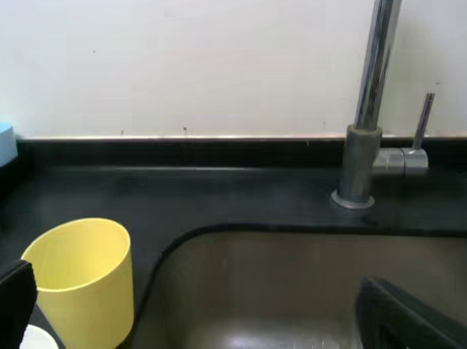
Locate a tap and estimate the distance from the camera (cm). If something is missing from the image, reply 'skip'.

(375, 96), 34.5 cm

